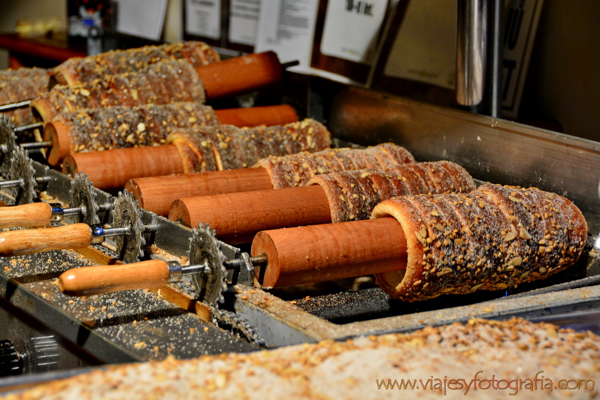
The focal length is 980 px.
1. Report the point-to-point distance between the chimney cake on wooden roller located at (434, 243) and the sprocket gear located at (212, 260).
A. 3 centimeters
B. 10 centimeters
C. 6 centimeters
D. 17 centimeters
D
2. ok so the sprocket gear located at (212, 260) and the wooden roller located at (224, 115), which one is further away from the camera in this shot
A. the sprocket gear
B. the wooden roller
B
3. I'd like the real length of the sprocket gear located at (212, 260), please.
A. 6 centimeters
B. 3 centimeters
A
